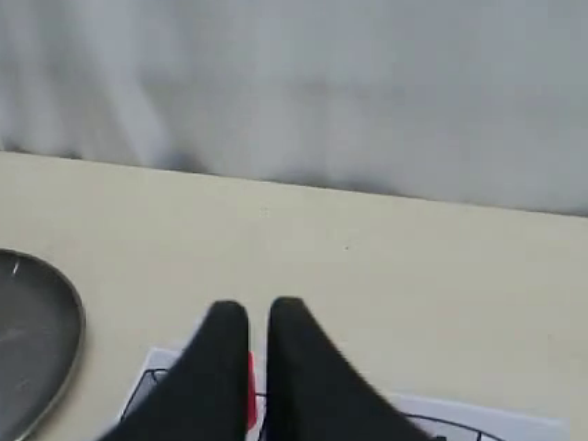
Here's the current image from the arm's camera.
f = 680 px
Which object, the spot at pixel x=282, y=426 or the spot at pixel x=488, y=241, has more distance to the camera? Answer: the spot at pixel x=488, y=241
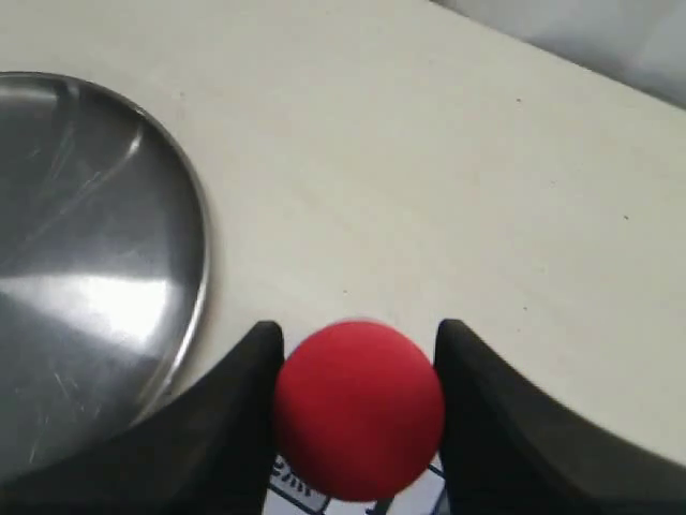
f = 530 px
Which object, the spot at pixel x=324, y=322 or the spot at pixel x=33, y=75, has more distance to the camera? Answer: the spot at pixel x=33, y=75
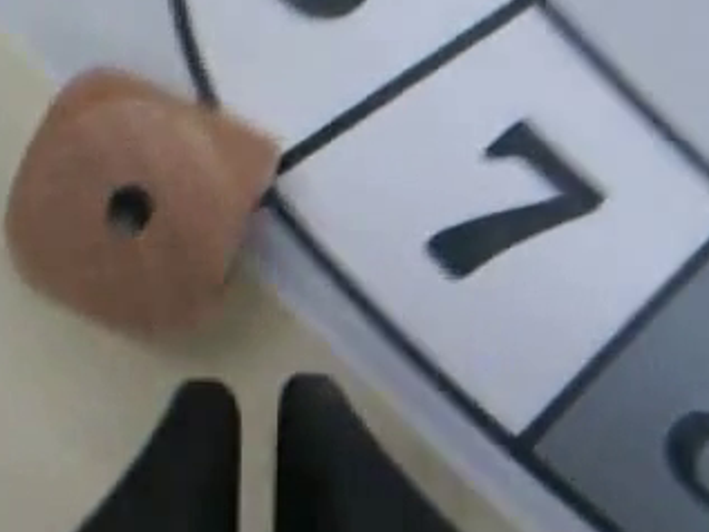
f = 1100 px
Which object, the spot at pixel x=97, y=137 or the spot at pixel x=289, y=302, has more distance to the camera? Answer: the spot at pixel x=289, y=302
